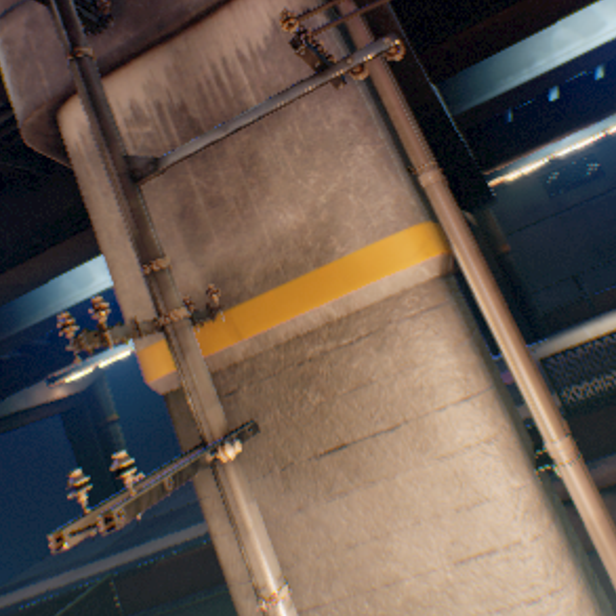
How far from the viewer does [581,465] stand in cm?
639

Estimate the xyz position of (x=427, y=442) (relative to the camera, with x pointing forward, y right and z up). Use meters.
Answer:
(6.24, 1.02, -1.08)

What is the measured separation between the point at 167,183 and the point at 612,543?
5101 millimetres

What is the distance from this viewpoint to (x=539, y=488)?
6.21 meters

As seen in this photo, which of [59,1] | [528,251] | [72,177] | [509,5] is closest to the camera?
[59,1]

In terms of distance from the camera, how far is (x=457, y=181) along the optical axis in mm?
23303

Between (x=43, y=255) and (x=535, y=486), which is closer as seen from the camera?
(x=535, y=486)

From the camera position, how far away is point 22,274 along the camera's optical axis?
13194mm

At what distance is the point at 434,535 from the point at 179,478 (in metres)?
3.04

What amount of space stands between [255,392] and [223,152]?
233cm

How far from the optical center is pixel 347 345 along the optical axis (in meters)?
6.37

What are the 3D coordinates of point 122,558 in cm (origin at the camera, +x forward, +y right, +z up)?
(2598, -659, -846)

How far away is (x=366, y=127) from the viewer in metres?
6.17

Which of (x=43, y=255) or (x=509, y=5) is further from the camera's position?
(x=43, y=255)

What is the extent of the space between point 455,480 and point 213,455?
2633mm

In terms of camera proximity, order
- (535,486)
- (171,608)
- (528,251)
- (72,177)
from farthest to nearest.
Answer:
(528,251) → (171,608) → (72,177) → (535,486)

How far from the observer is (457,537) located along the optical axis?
246 inches

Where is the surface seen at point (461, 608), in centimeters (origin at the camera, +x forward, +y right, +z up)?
(629, 125, -238)

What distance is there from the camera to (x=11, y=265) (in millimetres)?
12467

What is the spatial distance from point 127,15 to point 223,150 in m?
1.87

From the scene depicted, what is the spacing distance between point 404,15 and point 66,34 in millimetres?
6494

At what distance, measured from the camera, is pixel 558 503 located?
6.92m
